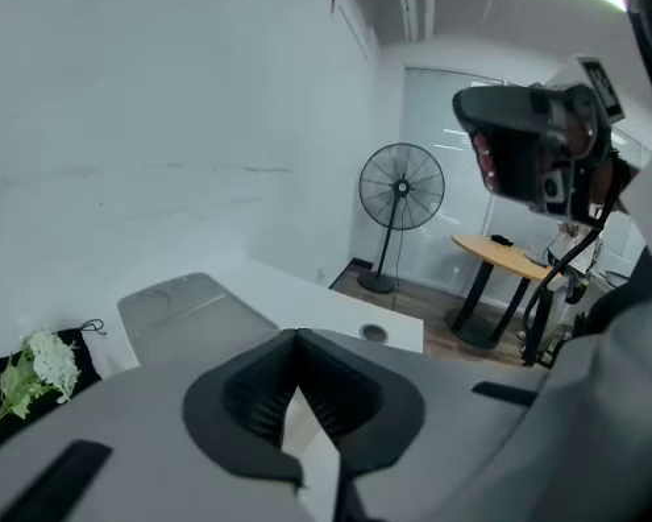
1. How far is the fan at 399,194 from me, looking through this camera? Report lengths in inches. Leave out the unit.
64.8
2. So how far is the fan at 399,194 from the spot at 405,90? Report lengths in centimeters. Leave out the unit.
119.2
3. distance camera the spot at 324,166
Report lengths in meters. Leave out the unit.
1.044
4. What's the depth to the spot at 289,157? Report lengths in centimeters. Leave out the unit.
73.7
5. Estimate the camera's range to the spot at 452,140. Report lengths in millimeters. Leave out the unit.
1659
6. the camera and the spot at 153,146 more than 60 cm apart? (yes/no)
no
